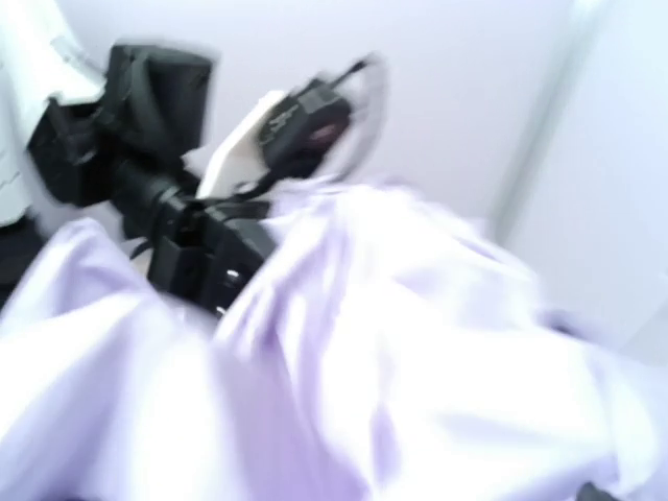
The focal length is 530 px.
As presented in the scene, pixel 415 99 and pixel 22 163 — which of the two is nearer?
pixel 22 163

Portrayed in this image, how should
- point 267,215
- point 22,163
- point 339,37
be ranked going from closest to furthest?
point 267,215 < point 22,163 < point 339,37

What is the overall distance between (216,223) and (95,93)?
18.9 cm

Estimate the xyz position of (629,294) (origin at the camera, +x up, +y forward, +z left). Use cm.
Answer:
(-6.1, 68.3, -42.0)

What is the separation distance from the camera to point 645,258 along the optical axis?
0.662 meters

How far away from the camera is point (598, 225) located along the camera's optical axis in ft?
2.449

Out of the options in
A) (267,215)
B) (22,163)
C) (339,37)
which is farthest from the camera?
(339,37)

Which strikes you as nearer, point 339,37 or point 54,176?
point 54,176

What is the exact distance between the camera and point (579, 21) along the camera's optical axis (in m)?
0.756

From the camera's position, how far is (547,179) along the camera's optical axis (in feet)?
2.813

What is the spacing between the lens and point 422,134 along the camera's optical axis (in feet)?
2.642

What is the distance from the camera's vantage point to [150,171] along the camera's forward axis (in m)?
0.307

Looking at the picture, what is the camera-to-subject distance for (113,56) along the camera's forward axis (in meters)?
0.289

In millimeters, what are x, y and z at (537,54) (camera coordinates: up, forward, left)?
(308, 775, -327)

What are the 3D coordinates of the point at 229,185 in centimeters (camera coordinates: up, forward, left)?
(3.3, 26.2, 5.0)

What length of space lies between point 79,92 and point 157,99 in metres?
0.102

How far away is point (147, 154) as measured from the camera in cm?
30.5

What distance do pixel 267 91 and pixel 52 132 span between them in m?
0.422

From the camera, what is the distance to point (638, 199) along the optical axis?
2.231ft

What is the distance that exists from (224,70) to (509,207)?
543 mm

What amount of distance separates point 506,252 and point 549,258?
10.9 centimetres

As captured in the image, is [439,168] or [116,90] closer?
[116,90]
